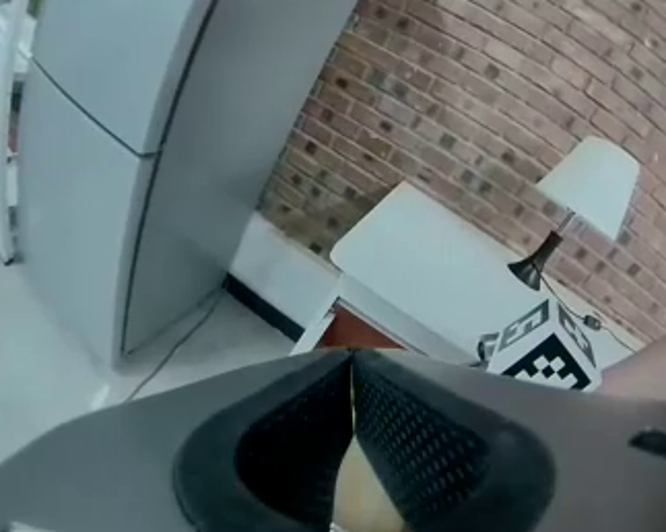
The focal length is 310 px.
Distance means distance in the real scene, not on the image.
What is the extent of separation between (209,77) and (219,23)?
99mm

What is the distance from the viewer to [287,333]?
1245 millimetres

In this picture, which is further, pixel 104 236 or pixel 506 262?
pixel 506 262

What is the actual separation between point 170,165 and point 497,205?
864 millimetres

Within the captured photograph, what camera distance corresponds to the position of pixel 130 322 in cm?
76.5

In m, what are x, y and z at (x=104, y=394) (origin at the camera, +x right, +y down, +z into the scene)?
(-0.623, 0.382, 0.764)

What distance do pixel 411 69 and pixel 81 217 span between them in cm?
92.7

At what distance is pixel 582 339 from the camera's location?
0.215 m

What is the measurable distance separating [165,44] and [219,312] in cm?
97.8

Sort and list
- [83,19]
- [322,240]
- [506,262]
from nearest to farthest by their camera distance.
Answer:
[83,19]
[506,262]
[322,240]

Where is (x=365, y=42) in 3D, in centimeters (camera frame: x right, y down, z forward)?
(9.6, -66.2, 77.2)

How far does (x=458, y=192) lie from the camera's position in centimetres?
87.5

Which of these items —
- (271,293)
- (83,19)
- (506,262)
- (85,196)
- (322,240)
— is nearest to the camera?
(83,19)

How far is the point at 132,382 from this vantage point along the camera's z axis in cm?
83.4

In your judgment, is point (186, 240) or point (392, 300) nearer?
point (392, 300)

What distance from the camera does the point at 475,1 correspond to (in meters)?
0.622

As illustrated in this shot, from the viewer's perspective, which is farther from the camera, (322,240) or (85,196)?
(322,240)

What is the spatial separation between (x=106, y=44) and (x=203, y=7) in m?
0.204

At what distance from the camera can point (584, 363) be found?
0.623 ft

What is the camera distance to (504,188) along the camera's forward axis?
82.4cm

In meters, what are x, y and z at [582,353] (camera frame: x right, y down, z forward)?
(0.176, 0.071, 0.191)

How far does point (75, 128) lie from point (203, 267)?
568mm

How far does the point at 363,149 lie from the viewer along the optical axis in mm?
915
